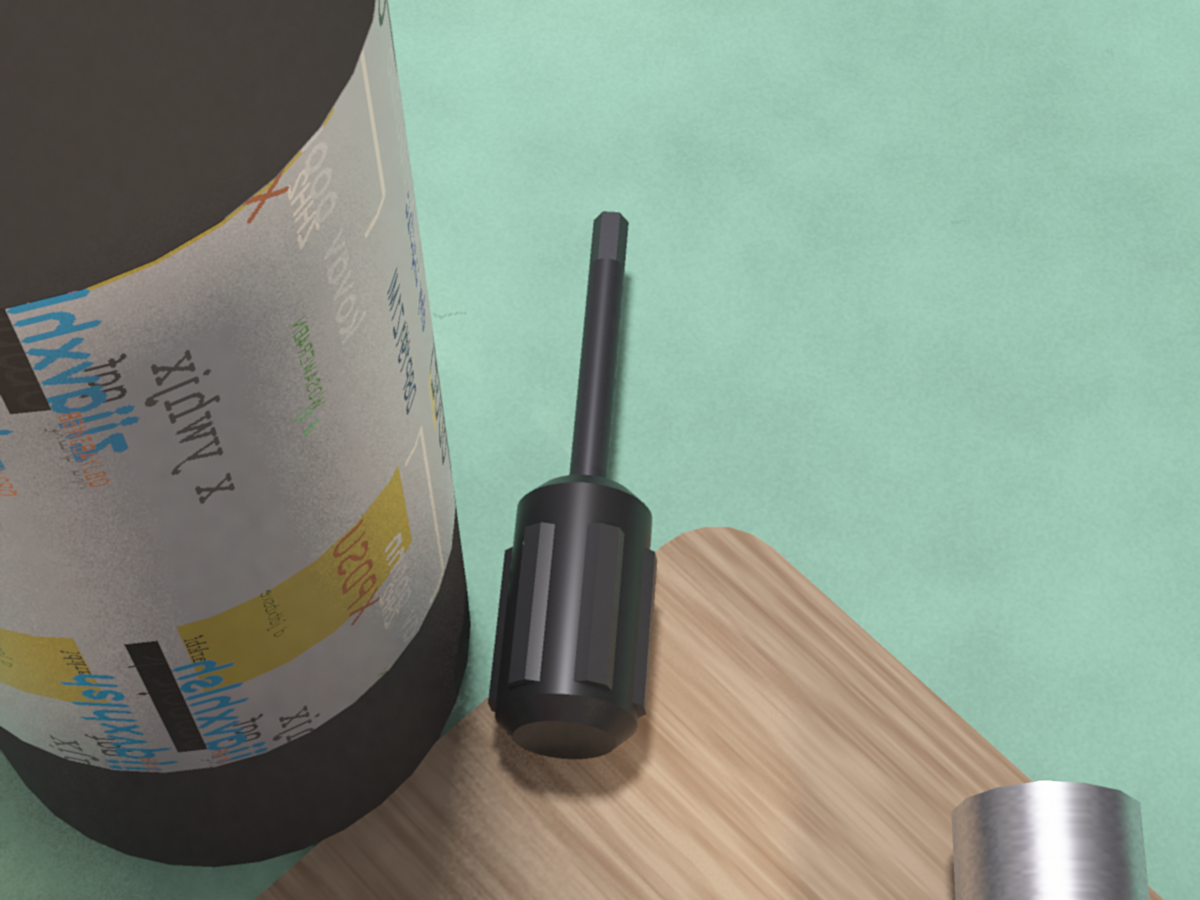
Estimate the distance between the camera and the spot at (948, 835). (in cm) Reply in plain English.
The depth is 31.2 cm.
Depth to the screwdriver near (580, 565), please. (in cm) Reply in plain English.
Looks like 30.9 cm.
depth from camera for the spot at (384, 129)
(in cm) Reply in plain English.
That's 20.7 cm.
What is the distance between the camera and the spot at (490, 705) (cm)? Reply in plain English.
31.1 cm from the camera.
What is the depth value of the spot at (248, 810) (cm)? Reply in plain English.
Its depth is about 29.2 cm.
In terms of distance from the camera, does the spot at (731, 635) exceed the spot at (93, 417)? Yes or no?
Yes.
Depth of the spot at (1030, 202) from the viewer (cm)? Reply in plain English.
37.0 cm from the camera.
